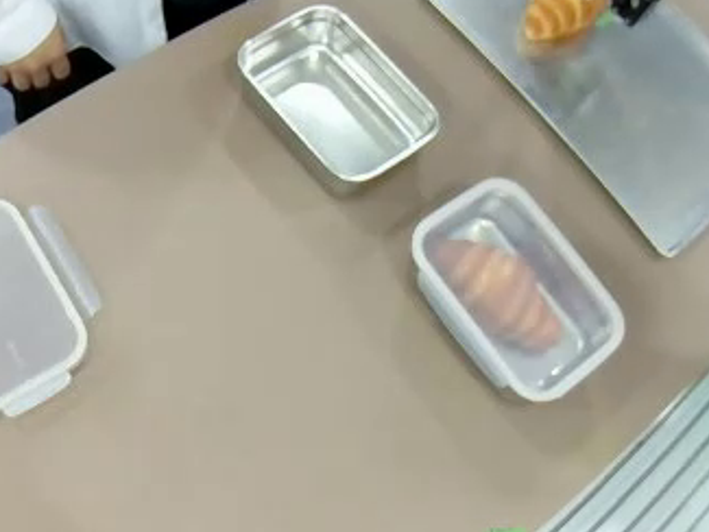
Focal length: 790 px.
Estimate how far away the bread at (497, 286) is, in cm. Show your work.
Real size ≈ 12.9 cm
Endpoints: (460, 240), (546, 347)
Size in the image = √((546 - 460)² + (347 - 240)²) = 137 px
Depth = focal length × real size / size in the image = 790 × 12.9 / 137 = 74.4 cm
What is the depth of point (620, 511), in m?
0.803
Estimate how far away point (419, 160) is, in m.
0.758
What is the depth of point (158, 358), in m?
0.681
